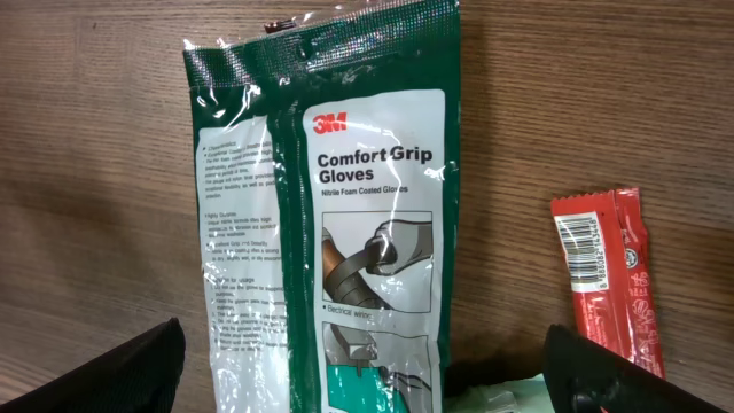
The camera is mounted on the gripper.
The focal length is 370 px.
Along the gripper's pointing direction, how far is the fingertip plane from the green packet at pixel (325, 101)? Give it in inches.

about 4 inches

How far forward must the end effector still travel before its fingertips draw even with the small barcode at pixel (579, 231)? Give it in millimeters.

about 63 millimeters

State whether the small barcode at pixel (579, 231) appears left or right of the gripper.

right

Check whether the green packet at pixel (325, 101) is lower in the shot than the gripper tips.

no

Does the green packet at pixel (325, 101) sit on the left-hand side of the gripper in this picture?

yes

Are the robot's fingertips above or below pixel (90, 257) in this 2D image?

below

